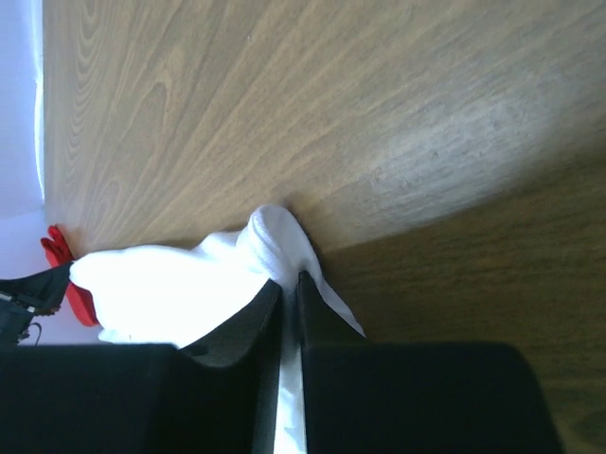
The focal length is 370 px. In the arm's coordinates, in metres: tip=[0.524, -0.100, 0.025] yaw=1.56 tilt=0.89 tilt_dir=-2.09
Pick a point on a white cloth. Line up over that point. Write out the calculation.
White cloth: pixel (156, 293)
Going straight down, the gripper lands at: (302, 271)
Offset right in the image ≈ -0.168 m
Offset up in the image ≈ -0.100 m
Image right, in the arm's axes = (cos(yaw), sin(yaw)) = (cos(1.56), sin(1.56)) = (0.011, 1.000)
Image up, in the arm's axes = (-sin(yaw), cos(yaw)) = (-1.000, 0.011)
Move = offset right × image right + offset up × image up = -0.168 × (0.011, 1.000) + (-0.100) × (-1.000, 0.011) = (0.098, -0.169) m
Target = tip + move = (0.524, -0.100) + (0.098, -0.169) = (0.622, -0.269) m
Length of the move = √(0.098² + (-0.169)²) = 0.195 m
Lined up to begin with (within 0.02 m)? 0.195 ≥ 0.02, so no
